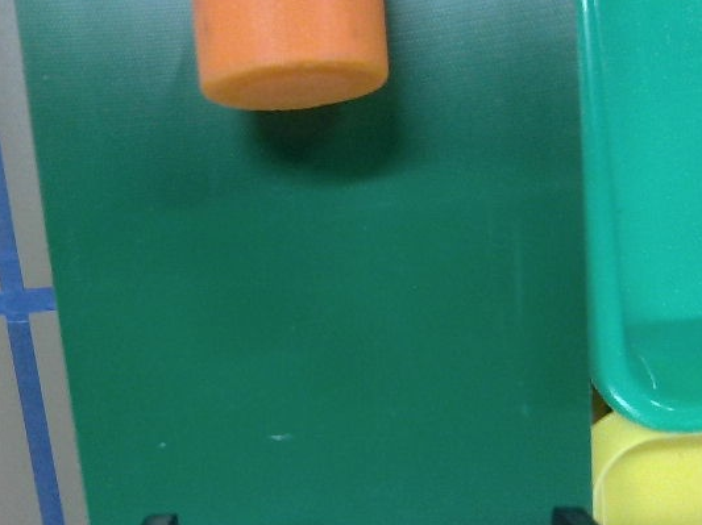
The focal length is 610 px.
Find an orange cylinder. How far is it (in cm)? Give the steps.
Location: (277, 49)
Edges: (196, 50), (386, 50)
Span in pixels = 386 − 196 = 190 px
Physical span ≈ 4.2 cm
Distance from the camera = focal length × physical span / span in pixels = 610 × 4.2 / 190 = 13.5 cm
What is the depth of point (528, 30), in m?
0.158
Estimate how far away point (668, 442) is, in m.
0.237
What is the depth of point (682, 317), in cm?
22.5
